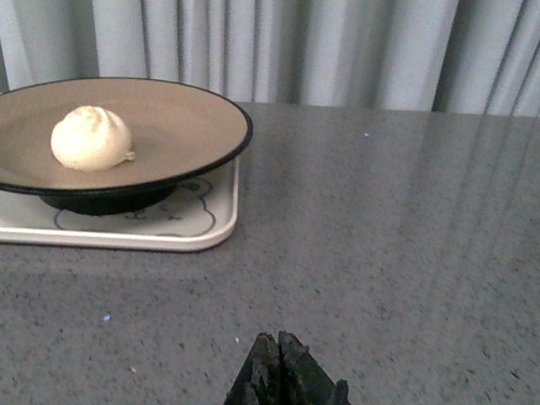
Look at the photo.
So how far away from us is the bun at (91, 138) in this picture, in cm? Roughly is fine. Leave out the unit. 34
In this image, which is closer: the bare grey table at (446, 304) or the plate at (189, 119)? bare grey table
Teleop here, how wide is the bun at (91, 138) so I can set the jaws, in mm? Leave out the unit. 57
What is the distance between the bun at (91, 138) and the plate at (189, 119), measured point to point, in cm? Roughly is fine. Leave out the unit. 10
